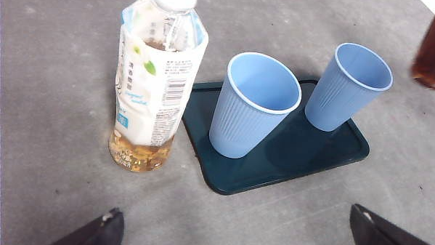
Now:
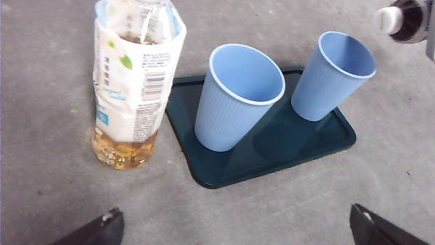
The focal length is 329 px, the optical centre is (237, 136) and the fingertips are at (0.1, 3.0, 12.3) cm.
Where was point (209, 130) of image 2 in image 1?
[224, 136]
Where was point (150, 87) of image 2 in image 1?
[171, 93]
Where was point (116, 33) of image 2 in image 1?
[142, 39]
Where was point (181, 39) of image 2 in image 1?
[204, 47]
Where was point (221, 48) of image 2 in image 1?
[239, 56]
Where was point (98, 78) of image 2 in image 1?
[121, 82]
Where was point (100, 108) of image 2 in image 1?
[121, 111]
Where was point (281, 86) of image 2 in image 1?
[297, 95]
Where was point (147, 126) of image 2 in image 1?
[165, 130]
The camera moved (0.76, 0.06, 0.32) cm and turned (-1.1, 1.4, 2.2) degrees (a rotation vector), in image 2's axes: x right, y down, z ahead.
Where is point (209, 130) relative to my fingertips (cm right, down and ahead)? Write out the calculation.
Match in image 1: (224, 136)
Lens distortion: small
With the camera's turn undone = (224, 136) rotated by (1.1, -1.4, -2.2) degrees = (216, 130)
Parallax in x = 216 − 209 = 7 px, too small to triangulate
Depth by eye ≈ 36.9 cm
Right of the camera = (x − centre x) × depth / focal length = (209 − 237) × 36.9 / 329 = -3.1 cm
Down from the camera = (y − centre y) × depth / focal length = (130 − 136) × 36.9 / 329 = -0.7 cm
From the fingertips = (right, down, depth) − fingertips = (-3.1, -0.7, 36.9) − (0.1, 3.0, 12.3) = (-3.2, -3.7, 24.6) cm
Would the fingertips close on that exact spot? no
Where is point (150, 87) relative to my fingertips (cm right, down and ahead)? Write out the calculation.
Match in image 1: (171, 93)
Lens distortion: small
With the camera's turn undone = (171, 93) rotated by (1.1, -1.4, -2.2) degrees = (161, 89)
Parallax in x = 161 − 150 = 11 px
Pixels from centre = 161 − 237 = -76 px
Depth = (focal length × move right − pixels from centre × move ahead) / parallax = (329 × 0.76 − (-76) × 0.32) / 11 = (250.04 − (-24.32)) / 11 = 274.36 / 11 = 24.9 cm
Right of the camera = (x − centre x) × depth / focal length = (150 − 237) × 24.9 / 329 = -6.6 cm
Down from the camera = (y − centre y) × depth / focal length = (87 − 136) × 24.9 / 329 = -3.7 cm
From the fingertips = (right, down, depth) − fingertips = (-6.6, -3.7, 24.9) − (0.1, 3.0, 12.3) = (-6.7, -6.7, 12.6) cm
Would the fingertips close on that exact spot? no
